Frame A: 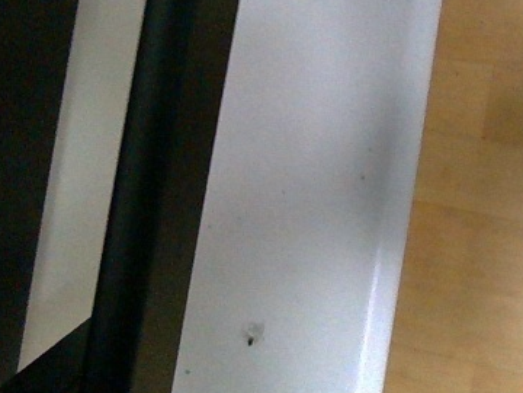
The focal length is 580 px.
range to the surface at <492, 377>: 93.7 cm.
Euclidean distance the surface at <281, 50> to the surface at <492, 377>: 87.2 cm.
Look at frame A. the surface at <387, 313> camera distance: 23.3 cm.
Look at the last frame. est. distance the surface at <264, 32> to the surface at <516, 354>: 86.3 cm.
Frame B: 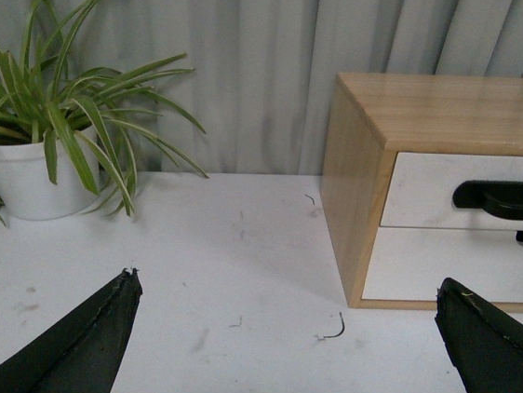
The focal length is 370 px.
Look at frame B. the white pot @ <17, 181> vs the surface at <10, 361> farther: The white pot @ <17, 181>.
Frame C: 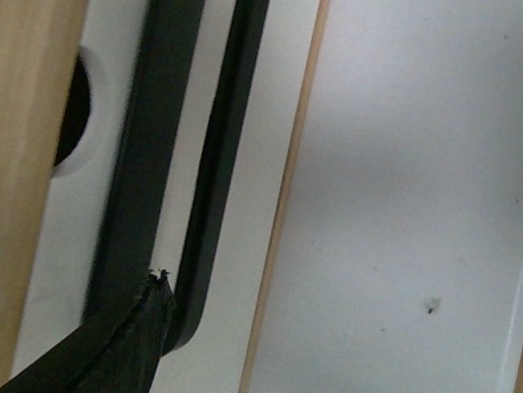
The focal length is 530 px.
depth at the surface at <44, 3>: 14.6 cm.
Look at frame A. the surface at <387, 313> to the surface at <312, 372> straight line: 3.9 cm.
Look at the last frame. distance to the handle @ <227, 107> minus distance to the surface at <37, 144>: 3.0 cm.
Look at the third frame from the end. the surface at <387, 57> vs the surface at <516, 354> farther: The surface at <516, 354>.
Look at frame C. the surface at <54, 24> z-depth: 14.7 cm.
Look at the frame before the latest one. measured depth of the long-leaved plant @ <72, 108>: 48.4 cm.
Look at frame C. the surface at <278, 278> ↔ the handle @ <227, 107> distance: 18.7 cm.
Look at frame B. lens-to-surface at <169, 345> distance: 38.3 cm.
